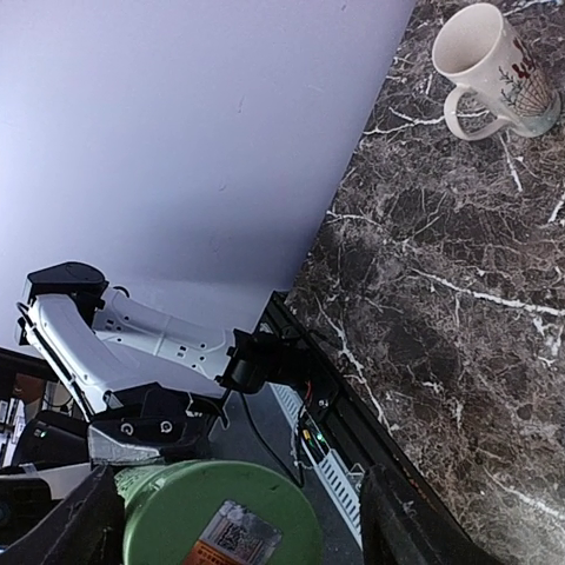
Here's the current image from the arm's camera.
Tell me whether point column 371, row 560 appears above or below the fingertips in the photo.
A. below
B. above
A

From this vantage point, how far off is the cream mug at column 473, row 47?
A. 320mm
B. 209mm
A

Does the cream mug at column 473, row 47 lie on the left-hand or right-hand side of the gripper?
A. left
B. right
B

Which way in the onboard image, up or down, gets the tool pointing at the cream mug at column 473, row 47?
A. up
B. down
A

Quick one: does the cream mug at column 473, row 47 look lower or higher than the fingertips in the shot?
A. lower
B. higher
B

